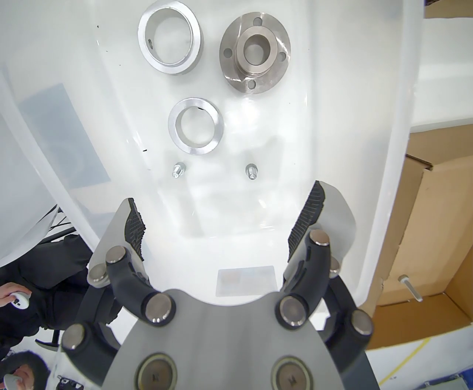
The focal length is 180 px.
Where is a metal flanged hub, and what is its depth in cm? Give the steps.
Pixel: (257, 73)
Endpoints: (219, 52), (290, 52)
Apparent span = 290 − 219 = 71 px
True span ≈ 5.5 cm
Depth = focal length × true span ÷ apparent span = 180 × 5.5 ÷ 71 = 13.9 cm
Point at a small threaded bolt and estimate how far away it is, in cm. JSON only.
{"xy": [252, 171], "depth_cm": 18.1}
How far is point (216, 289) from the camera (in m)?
0.178
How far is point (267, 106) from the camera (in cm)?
16.0
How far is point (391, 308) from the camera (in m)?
0.287
